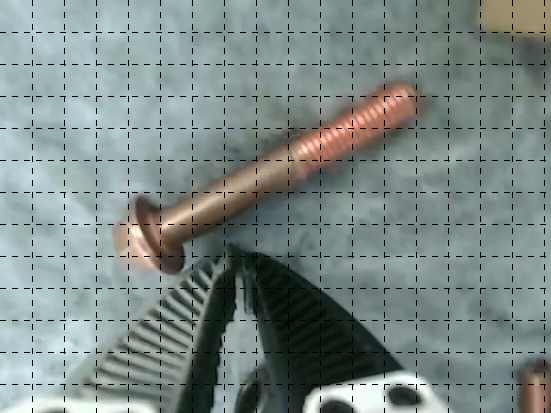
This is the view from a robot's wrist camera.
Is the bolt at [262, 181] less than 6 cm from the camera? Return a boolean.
false
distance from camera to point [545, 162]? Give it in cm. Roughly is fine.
approximately 10 cm
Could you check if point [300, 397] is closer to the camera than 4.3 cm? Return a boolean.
false
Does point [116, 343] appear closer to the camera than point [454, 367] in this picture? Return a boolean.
true
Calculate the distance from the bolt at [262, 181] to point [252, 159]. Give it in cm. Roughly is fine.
approximately 1 cm
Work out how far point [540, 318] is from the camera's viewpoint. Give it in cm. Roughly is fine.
approximately 13 cm
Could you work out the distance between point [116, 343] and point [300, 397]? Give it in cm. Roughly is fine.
approximately 5 cm
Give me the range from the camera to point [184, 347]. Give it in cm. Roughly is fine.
approximately 11 cm
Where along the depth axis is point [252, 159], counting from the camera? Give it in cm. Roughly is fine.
approximately 13 cm
